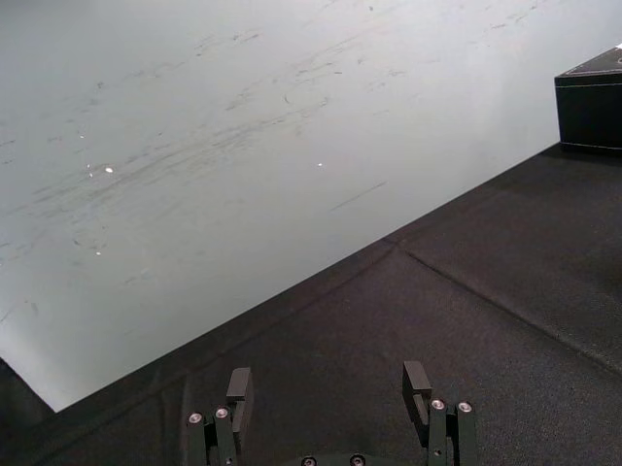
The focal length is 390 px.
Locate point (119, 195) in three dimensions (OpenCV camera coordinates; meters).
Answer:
(-0.304, -0.059, 0.596)

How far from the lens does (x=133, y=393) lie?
495 millimetres

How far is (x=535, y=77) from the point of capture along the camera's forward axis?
0.729 m

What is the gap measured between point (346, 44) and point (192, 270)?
0.446 metres

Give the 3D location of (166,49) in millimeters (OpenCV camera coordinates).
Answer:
(-217, -270, 562)

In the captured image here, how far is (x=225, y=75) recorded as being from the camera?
0.584 m

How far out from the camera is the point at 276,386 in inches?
15.60

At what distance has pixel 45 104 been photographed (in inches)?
21.93

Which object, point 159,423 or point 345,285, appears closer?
point 159,423

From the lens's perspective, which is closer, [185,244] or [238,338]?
[238,338]

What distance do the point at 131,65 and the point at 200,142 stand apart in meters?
0.144

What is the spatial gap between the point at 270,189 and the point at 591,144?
475 millimetres

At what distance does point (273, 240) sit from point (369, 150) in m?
0.228

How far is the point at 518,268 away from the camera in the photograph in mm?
395

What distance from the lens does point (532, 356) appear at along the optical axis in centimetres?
29.1

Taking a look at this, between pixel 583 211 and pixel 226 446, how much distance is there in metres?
0.457

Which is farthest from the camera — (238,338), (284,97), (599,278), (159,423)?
(284,97)

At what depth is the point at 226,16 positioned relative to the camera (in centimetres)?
56.6

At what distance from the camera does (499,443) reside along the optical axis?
241mm

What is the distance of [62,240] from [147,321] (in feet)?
0.612

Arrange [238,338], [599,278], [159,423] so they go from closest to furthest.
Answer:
1. [599,278]
2. [159,423]
3. [238,338]

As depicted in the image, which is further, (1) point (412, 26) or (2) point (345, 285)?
(1) point (412, 26)

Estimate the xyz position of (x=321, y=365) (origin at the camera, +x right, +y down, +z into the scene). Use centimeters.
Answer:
(0.7, 13.7, 39.8)
